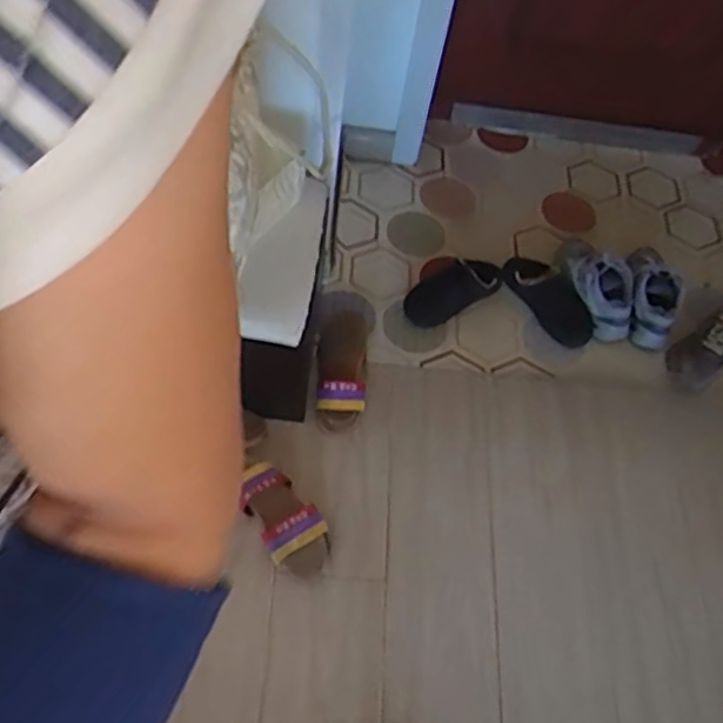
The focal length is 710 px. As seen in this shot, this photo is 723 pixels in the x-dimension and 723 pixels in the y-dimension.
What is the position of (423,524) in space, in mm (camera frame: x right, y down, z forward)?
(120, 314, 1362)

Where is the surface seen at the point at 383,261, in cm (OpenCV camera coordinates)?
(5.3, -23.7, 168.1)

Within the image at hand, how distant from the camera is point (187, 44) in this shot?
14.2cm

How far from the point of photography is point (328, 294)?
1.594 metres

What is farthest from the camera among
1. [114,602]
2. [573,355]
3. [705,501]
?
[573,355]

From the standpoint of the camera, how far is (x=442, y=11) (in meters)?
1.498

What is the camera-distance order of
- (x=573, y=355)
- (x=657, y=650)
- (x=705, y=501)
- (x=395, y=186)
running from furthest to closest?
(x=395, y=186) > (x=573, y=355) > (x=705, y=501) > (x=657, y=650)

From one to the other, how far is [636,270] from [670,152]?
526mm

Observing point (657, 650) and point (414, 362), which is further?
point (414, 362)

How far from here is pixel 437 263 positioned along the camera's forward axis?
5.338ft

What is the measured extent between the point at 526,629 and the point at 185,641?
3.748 ft

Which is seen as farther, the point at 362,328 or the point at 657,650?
the point at 362,328

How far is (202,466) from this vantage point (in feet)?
0.877

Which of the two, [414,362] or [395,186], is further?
[395,186]

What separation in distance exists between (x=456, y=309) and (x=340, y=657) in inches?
30.12

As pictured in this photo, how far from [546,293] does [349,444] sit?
57.6 cm

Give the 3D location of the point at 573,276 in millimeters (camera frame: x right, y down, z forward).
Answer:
(475, -190, 1594)

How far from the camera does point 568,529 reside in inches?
54.59

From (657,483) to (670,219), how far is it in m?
0.754

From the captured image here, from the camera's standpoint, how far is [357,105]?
1761 mm

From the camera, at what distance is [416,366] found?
1.510 metres

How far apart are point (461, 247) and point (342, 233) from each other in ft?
0.953

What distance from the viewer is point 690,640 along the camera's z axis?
4.154 ft
